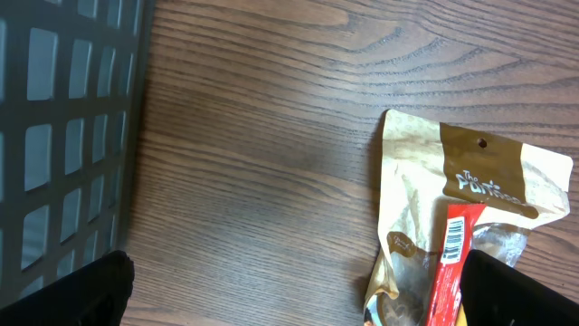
Query: To push the brown pouch located at [450, 164] toward the gripper, which side of it should your hand go on, right or left, as seen from the camera?
Result: right
Query: Would the grey basket located at [73, 41] appear on the left or right if this photo were shown mirrored?
Result: right
